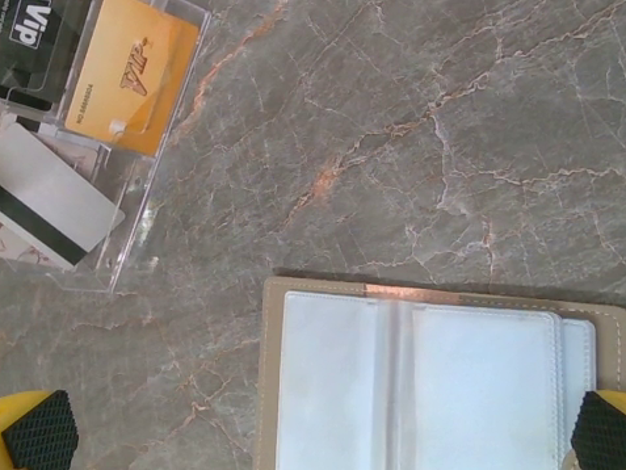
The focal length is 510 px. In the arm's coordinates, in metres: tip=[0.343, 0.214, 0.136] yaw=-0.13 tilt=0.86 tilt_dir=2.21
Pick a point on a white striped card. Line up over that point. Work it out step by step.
White striped card: pixel (47, 201)
Going straight down, the gripper lands at: (521, 353)
Gap right in the picture ≈ -0.275 m
Gap up in the picture ≈ 0.075 m
Picture right, in the arm's axes = (cos(yaw), sin(yaw)) = (cos(-0.13), sin(-0.13)) = (0.992, -0.130)
Picture up, in the arm's axes = (-sin(yaw), cos(yaw)) = (0.130, 0.992)
Move = gap right × picture right + gap up × picture up = -0.275 × (0.992, -0.130) + 0.075 × (0.130, 0.992) = (-0.263, 0.110) m
Target = tip + move = (0.343, 0.214) + (-0.263, 0.110) = (0.080, 0.324) m
Length of the move = √((-0.263)² + 0.110²) = 0.285 m
Already lined up (within 0.02 m)? 0.285 ≥ 0.02, so no
